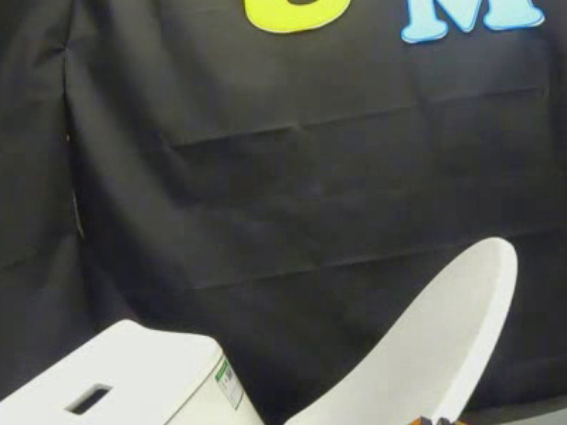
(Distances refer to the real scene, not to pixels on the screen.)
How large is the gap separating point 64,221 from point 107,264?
183mm

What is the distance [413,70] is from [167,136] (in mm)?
655

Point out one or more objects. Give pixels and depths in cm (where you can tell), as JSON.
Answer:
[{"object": "white ceramic toilet cistern", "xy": [114, 417], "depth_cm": 41.8}, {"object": "smooth white oval toilet lid", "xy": [418, 360]}]

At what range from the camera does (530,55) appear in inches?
39.70

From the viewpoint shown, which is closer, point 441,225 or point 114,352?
point 114,352

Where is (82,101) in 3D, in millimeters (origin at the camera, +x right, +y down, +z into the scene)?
(-581, -339, 1177)

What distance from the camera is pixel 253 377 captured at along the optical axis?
1.24 meters

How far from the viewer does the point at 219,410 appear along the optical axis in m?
0.51

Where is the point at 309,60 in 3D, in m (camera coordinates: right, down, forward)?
(0.044, -0.437, 1.124)

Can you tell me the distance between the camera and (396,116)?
3.590 ft

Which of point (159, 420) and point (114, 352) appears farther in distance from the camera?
point (114, 352)

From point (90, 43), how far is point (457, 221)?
1.17m

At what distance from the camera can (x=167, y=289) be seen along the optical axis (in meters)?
1.24

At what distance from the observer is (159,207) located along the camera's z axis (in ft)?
3.99

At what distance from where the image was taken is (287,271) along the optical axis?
3.881 ft

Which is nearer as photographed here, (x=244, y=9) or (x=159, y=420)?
(x=159, y=420)

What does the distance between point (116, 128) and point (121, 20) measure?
1.134 ft

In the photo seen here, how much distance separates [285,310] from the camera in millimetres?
1195
